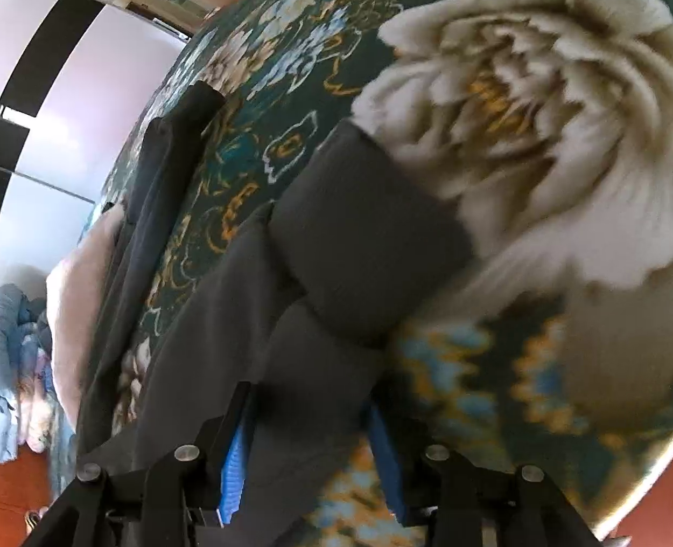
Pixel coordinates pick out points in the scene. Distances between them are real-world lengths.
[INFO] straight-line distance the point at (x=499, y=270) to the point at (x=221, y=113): 14.1in
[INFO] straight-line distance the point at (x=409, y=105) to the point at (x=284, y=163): 3.5in
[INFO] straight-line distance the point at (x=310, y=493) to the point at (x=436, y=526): 3.4in
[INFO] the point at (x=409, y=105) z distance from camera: 5.8in
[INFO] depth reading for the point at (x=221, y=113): 13.5in
